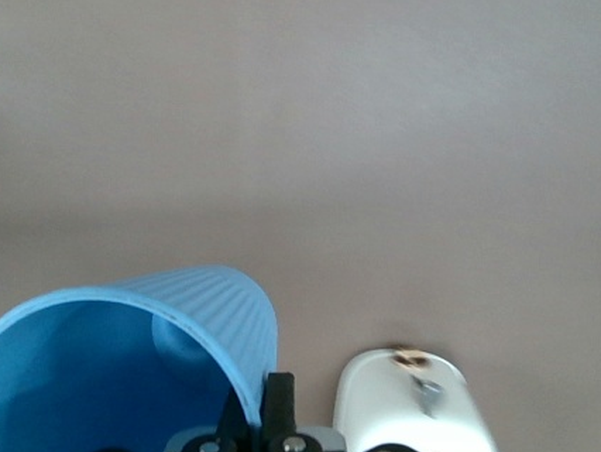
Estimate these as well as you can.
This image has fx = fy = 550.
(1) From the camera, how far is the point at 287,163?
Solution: 60.2 cm
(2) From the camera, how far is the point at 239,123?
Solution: 59.7 cm
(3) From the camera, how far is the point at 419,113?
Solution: 58.4 cm
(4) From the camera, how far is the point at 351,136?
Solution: 59.3 cm
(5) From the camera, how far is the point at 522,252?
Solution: 60.3 cm
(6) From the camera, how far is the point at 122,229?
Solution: 62.7 cm
